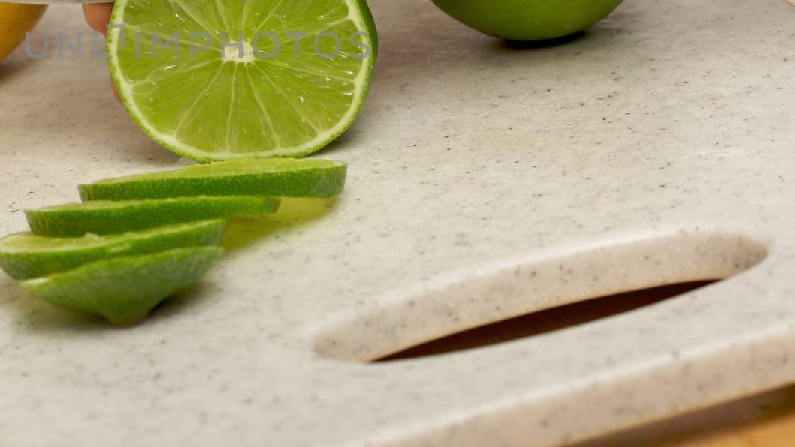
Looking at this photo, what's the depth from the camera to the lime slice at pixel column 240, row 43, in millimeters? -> It's about 446 millimeters away.
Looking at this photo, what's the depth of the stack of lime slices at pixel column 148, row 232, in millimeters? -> It's about 389 millimeters away.
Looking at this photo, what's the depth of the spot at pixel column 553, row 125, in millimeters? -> It's about 449 millimeters away.
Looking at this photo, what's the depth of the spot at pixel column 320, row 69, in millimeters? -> It's about 445 millimeters away.
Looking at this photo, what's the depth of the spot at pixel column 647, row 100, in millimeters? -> It's about 452 millimeters away.
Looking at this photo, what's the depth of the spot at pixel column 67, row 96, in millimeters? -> It's about 503 millimeters away.
